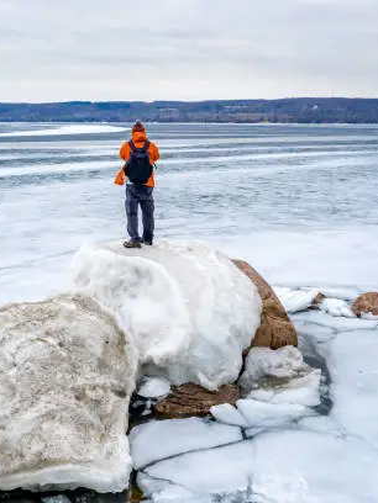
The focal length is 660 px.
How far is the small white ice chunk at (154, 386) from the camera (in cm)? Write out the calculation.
Endpoints: (139, 386), (171, 389)
True size ≈ 20.2 cm
Size in the image = √((171 − 139)² + (389 − 386)²) = 32 px
Depth = focal length × true size / size in the image = 660 × 20.2 / 32 = 416.6 cm
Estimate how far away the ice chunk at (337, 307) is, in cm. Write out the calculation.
Endpoints: (319, 305), (356, 317)
True size ≈ 34.8 cm
Size in the image = √((356 − 319)² + (317 − 305)²) = 39 px
Depth = focal length × true size / size in the image = 660 × 34.8 / 39 = 588.9 cm
